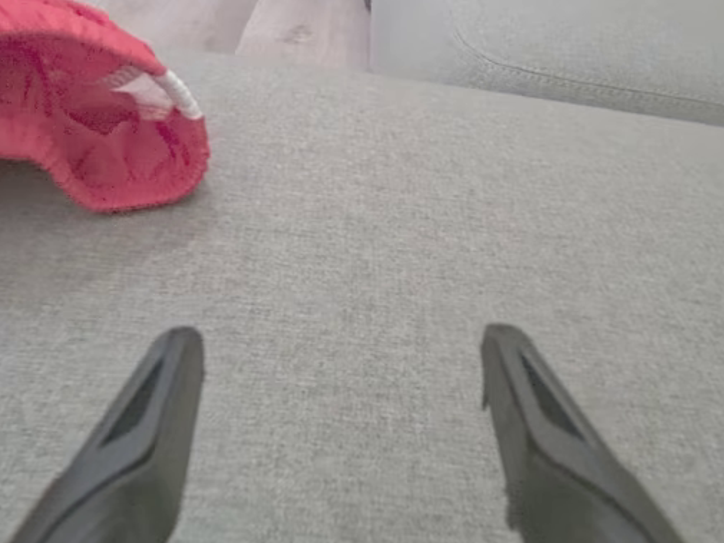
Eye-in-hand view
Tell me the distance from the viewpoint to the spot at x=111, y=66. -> Its depth is about 22.4 cm.
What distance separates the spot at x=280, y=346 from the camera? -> Roughly 19.5 cm from the viewpoint.
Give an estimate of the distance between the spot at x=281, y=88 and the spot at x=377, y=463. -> About 22.6 cm apart.
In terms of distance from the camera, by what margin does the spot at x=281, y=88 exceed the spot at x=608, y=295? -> by 10.9 cm
